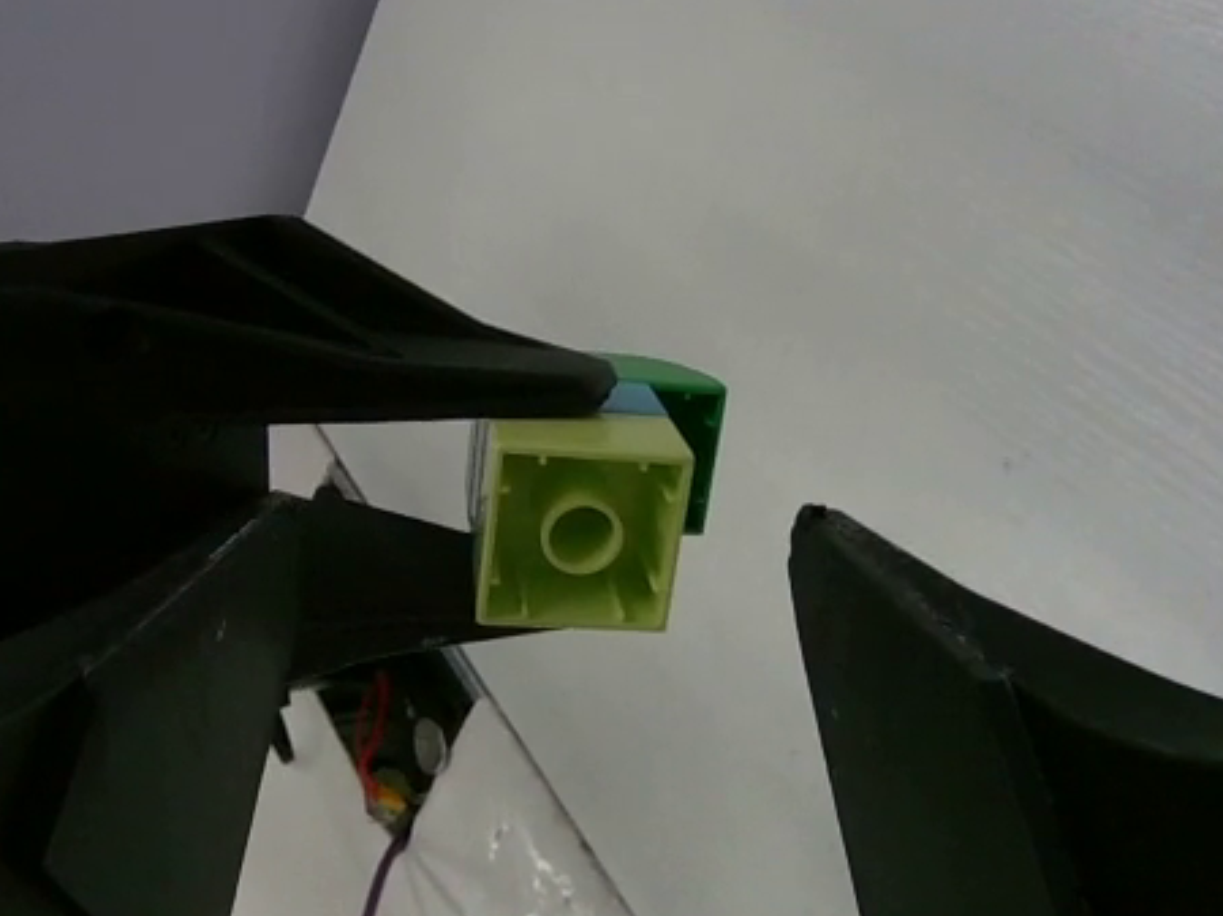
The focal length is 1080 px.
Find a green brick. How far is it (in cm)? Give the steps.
Position in the image: (580, 501)
Endpoints: (582, 419), (582, 626)
Apparent span = 626 − 419 = 207 px
Actual span ≈ 3.3 cm
Depth = focal length × actual span / apparent span = 1080 × 3.3 / 207 = 17.2 cm
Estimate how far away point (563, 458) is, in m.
0.163
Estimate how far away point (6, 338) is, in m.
0.146
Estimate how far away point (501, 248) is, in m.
0.568
